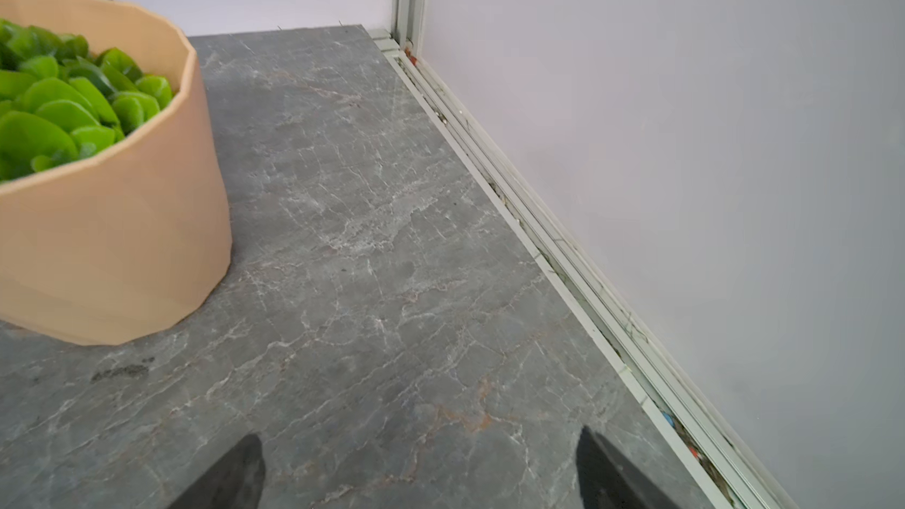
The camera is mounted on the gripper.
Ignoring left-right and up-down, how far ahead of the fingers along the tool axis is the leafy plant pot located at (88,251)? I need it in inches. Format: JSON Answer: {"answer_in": 2.3}
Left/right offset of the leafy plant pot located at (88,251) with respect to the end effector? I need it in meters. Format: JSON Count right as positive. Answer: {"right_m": -0.126}
